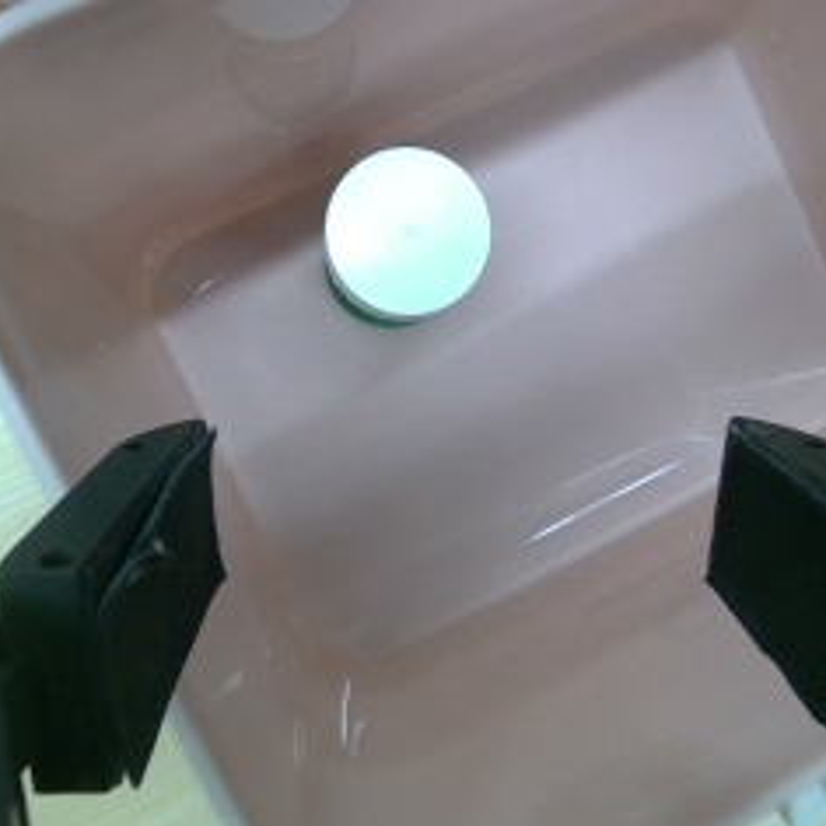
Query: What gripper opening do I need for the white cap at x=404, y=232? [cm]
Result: Just about 4.0 cm.
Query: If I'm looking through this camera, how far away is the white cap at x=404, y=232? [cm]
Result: 18.0 cm, roughly.
